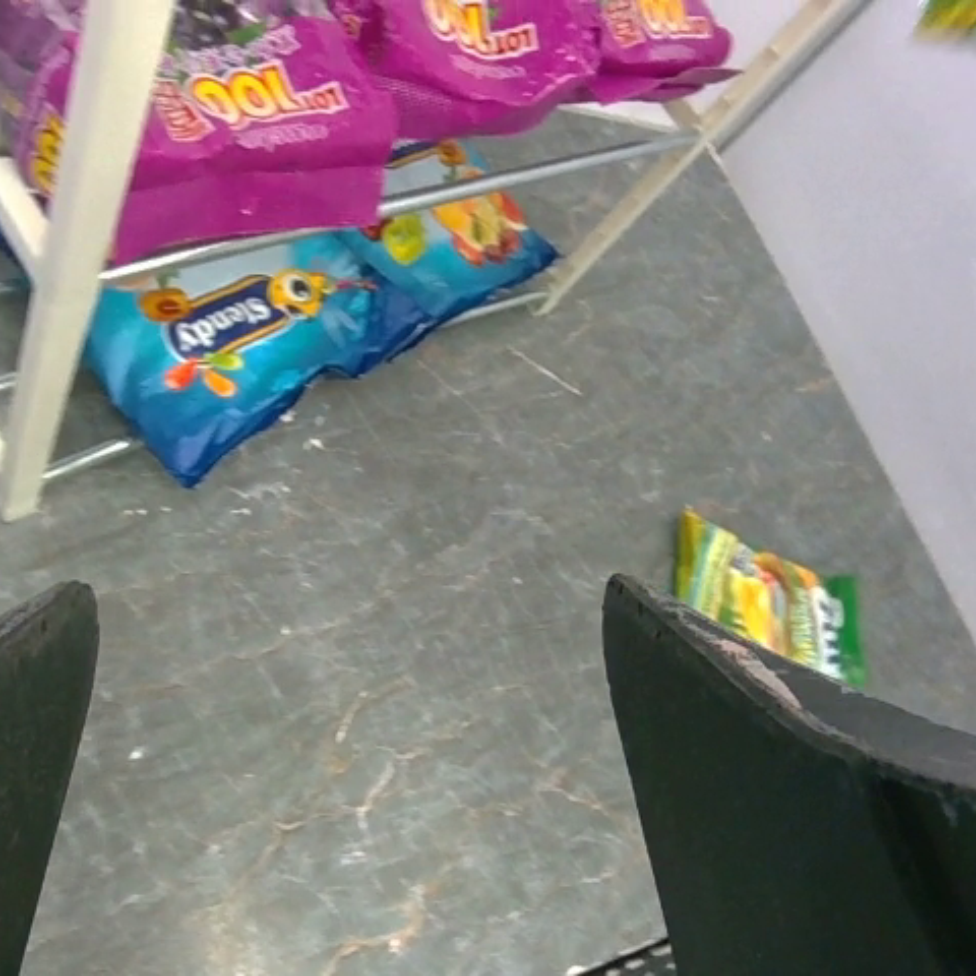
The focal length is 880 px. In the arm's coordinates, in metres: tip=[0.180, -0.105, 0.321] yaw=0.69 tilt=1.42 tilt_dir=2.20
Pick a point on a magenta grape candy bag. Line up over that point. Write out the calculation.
Magenta grape candy bag: at (269, 123)
Where the gripper would land: (76, 851)
Error right in the picture ≈ 0.000 m
Error up in the picture ≈ 0.214 m
Picture right, in the arm's axes = (cos(yaw), sin(yaw)) = (cos(0.69), sin(0.69)) = (0.771, 0.637)
Picture up, in the arm's axes = (-sin(yaw), cos(yaw)) = (-0.637, 0.771)
Move = error right × picture right + error up × picture up = 0.000 × (0.771, 0.637) + 0.214 × (-0.637, 0.771) = (-0.136, 0.165) m
Goal = tip + move = (0.180, -0.105) + (-0.136, 0.165) = (0.044, 0.060) m
Distance to move = √((-0.136)² + 0.165²) = 0.214 m
Lined up to begin with (within 0.02 m)? 0.214 ≥ 0.02, so no
